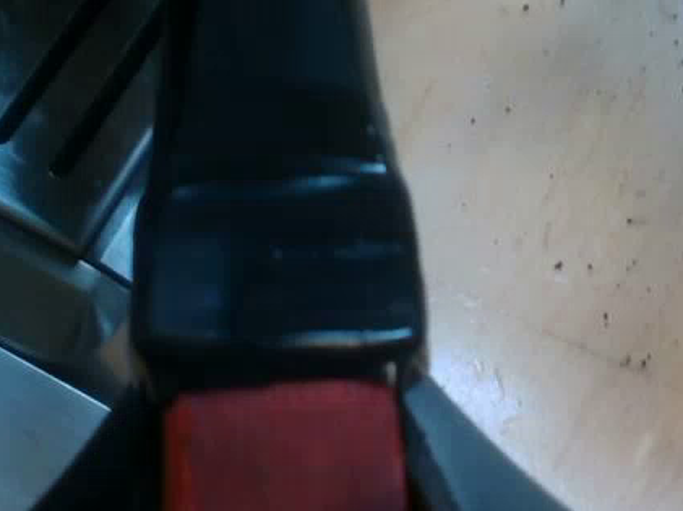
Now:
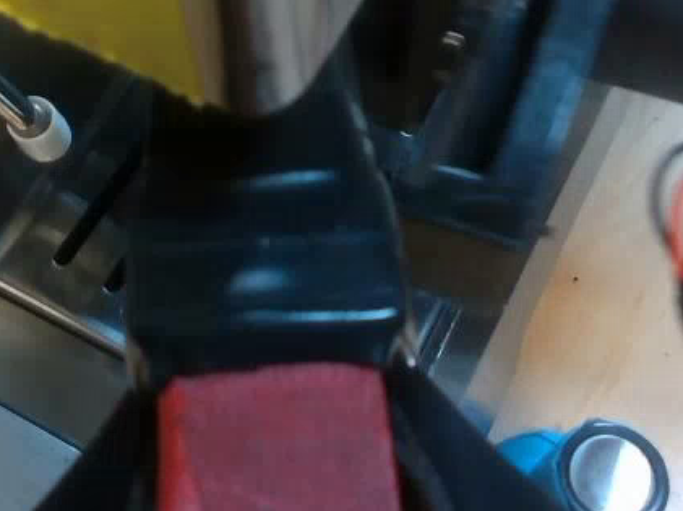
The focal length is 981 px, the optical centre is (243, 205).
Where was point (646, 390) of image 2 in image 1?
[425, 181]
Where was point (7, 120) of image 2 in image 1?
out of view
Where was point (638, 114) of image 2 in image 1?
out of view
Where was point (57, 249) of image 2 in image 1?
out of view
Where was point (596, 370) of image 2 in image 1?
hidden
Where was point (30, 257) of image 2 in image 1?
out of view
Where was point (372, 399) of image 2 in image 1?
moved
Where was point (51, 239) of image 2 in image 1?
out of view
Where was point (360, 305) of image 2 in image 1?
moved
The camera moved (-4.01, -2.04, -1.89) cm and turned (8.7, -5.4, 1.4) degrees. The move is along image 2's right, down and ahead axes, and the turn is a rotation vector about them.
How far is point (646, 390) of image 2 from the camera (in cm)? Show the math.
Match in image 1: (425, 181)
Lens distortion: small
Corrected for the turn = (425, 181) rotated by (-8.7, 5.4, -1.4) degrees = (526, 326)
Shift in x = 526 - 646 = -120 px
Pixels from centre = 526 - 243 = 283 px
Depth = (focal length × move right - pixels from centre × move ahead) / shift = (981 × (-4.01) - 283 × (-1.89)) / (-120) = (-3933.81 - (-534.87)) / (-120) = -3398.94 / (-120) = 28.3 cm
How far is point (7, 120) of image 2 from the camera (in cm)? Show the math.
Match in image 1: out of view, so can't triangulate
Depth ≈ 23.1 cm
